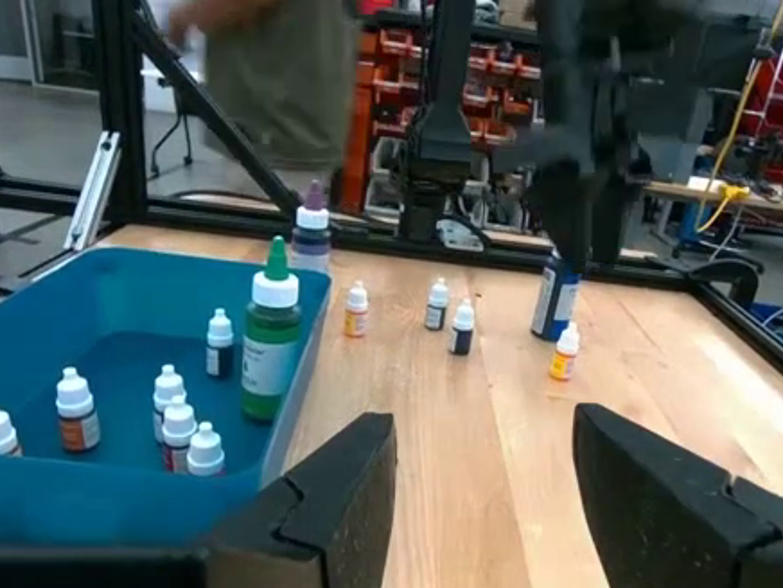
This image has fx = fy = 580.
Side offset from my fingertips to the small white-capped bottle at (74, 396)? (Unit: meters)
left 0.202
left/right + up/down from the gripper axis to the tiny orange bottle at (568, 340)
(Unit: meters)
right 0.102; down 0.124
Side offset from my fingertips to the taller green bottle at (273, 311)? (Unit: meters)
left 0.104
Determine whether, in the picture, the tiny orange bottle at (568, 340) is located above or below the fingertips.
above
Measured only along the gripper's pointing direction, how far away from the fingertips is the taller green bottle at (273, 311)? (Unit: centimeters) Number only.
22.9
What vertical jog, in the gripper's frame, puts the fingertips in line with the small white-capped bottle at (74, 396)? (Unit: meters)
down 0.087
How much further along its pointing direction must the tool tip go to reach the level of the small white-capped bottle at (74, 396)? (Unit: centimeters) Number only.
18.0
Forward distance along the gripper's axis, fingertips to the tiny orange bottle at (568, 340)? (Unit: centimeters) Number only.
35.1
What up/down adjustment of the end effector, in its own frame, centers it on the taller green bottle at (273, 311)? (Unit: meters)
down 0.057
